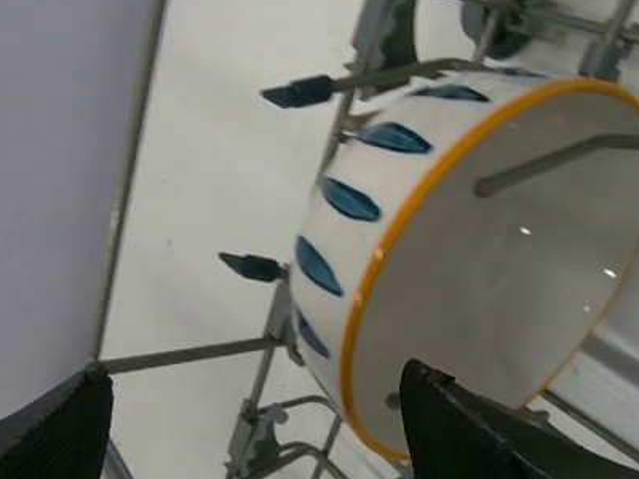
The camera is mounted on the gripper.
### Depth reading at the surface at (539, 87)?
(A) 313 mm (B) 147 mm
(B) 147 mm

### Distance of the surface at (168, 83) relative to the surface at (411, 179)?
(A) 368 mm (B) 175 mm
(A) 368 mm

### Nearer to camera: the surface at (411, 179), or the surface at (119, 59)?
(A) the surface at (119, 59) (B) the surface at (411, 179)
(B) the surface at (411, 179)

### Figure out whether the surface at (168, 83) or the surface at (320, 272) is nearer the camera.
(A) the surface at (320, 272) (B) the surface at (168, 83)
(A) the surface at (320, 272)

